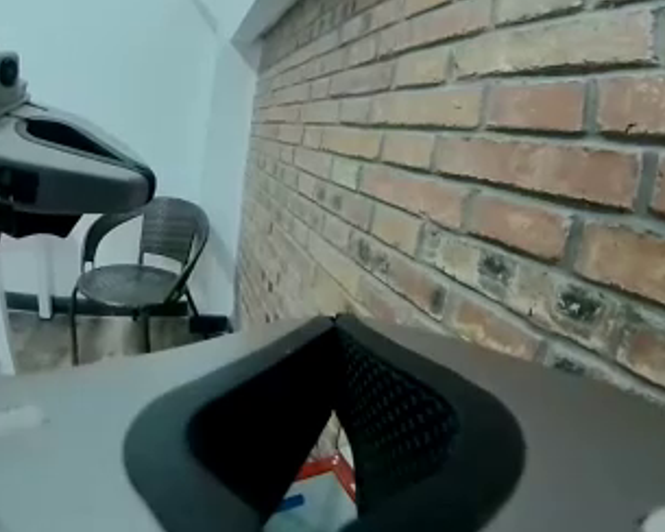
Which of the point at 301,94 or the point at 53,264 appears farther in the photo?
the point at 53,264

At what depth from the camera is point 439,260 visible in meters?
0.402

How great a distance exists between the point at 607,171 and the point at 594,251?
67 millimetres

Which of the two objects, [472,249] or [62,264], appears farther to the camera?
[62,264]

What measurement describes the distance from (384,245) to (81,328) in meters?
1.633

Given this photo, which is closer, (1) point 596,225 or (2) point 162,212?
(1) point 596,225

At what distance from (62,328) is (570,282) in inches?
74.84

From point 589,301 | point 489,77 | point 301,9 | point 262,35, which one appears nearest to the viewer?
point 589,301

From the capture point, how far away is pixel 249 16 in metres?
0.861

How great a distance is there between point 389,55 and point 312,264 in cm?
46.8

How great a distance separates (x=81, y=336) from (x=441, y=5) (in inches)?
72.37

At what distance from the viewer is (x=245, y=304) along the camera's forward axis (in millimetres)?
1403

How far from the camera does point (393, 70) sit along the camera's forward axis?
1.448 ft

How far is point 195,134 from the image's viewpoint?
1332mm

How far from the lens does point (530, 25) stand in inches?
9.21

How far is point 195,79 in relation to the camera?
123.8 centimetres

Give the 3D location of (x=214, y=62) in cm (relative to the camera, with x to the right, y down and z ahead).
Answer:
(-54.5, -87.3, 122.0)

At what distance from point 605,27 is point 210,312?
1.769 metres

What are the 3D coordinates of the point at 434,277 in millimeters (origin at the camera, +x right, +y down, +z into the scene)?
(127, 18, 411)

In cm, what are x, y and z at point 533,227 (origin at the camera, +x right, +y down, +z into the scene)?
(18.8, -2.7, 28.2)

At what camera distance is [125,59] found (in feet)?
3.621

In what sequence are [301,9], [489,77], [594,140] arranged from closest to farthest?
[594,140], [489,77], [301,9]

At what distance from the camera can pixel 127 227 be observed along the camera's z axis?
1383mm
